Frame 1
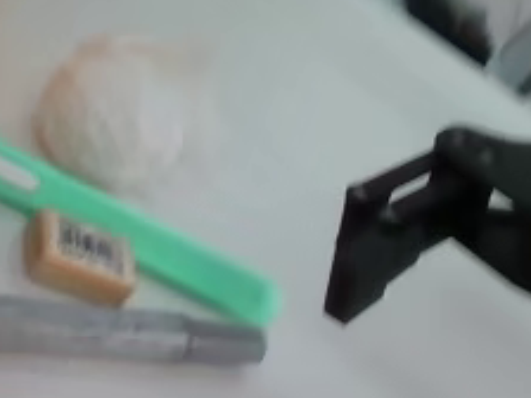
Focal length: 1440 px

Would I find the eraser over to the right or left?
left

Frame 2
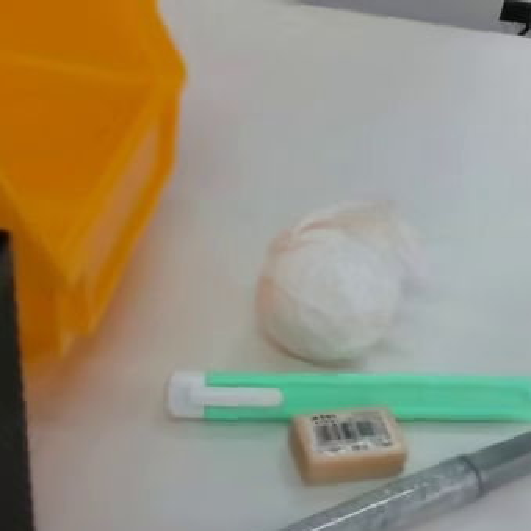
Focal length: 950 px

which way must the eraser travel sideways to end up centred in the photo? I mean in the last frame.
left

